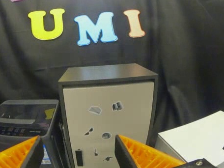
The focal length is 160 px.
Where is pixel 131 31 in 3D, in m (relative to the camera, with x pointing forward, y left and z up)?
(1.350, -0.190, 0.516)

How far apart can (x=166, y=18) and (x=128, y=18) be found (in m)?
0.348

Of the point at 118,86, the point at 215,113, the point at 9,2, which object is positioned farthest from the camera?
the point at 9,2

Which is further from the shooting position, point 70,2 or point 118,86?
point 70,2

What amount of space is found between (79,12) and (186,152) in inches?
54.22

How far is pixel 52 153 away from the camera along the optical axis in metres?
0.725

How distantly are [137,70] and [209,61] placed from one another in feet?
2.285

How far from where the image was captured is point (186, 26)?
1.123m

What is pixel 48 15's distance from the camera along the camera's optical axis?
3.887 ft

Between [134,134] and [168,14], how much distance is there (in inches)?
45.64

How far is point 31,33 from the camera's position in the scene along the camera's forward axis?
1168 millimetres

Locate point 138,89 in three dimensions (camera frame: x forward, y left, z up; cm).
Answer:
(62.5, -10.6, -2.6)

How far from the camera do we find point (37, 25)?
1.169 meters

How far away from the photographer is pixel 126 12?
1315mm

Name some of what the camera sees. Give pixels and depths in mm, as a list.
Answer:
- washing machine [20, 133]: 599 mm

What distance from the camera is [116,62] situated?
1.378 meters

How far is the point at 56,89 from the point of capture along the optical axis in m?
1.310

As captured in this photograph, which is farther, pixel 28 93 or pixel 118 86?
pixel 28 93
